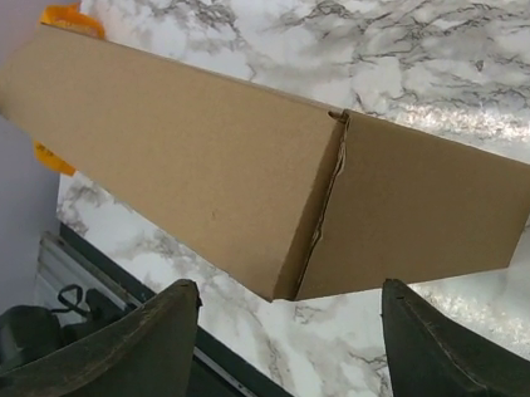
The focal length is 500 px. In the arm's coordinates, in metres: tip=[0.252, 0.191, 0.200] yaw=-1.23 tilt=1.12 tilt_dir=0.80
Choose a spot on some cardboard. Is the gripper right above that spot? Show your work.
Cardboard: at (309, 199)
Going straight down, the gripper lands at: (299, 288)
Error right in the image: about 0.008 m
Error up in the image: about 0.027 m
Image right, in the arm's axes = (cos(yaw), sin(yaw)) = (cos(-1.23), sin(-1.23)) = (0.334, -0.942)
Image up, in the arm's axes = (-sin(yaw), cos(yaw)) = (0.942, 0.334)
Move = error right * image right + error up * image up = 0.008 * (0.334, -0.942) + 0.027 * (0.942, 0.334) = (0.028, 0.001) m
Target = tip + move = (0.252, 0.191) + (0.028, 0.001) = (0.280, 0.192) m
Distance to move = sqrt(0.028^2 + 0.001^2) = 0.028 m
Lined up (within 0.02 m)? 0.028 >= 0.02, so no
